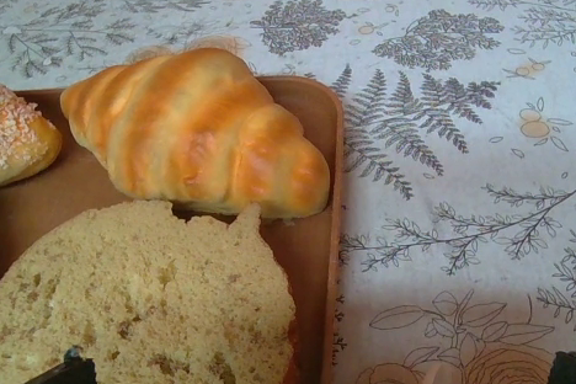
> The gripper's maximum opening is 10 cm. Is the croissant narrow enough to go between the fingers?
A. No
B. Yes
B
> i want the pale slice seen at column 140, row 314 where the croissant seen at column 196, row 129 is. how far left/right, up/down and forward/back in camera terms?
A. right 1.2 cm; down 6.7 cm; forward 2.6 cm
B. right 1.2 cm; up 6.7 cm; forward 2.6 cm
B
